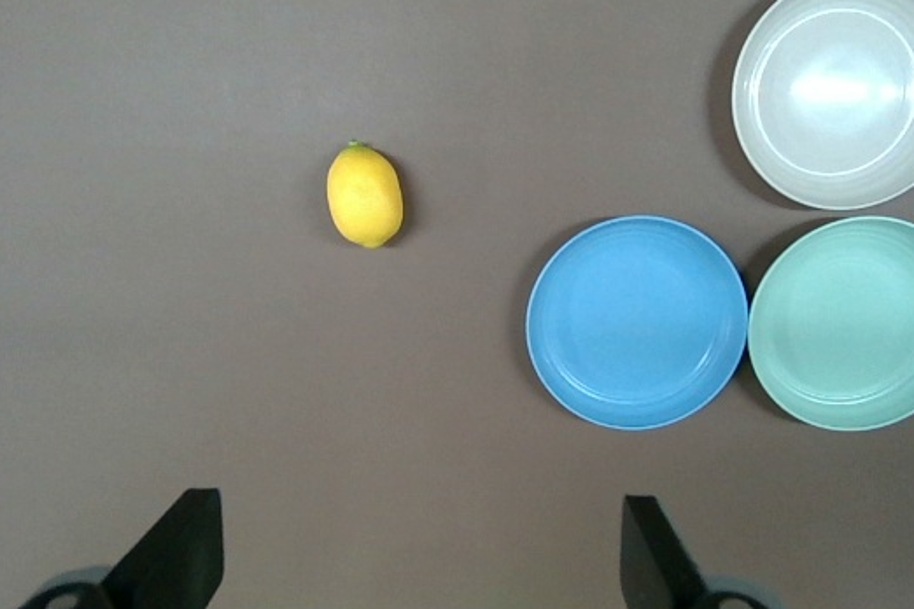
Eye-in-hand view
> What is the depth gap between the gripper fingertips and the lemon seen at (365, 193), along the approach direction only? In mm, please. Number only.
406
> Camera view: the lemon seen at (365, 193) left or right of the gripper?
left
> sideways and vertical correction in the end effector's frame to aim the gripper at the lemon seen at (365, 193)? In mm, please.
left by 74, up by 92
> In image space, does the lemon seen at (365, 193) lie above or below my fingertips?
above
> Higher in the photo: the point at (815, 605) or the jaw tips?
the jaw tips
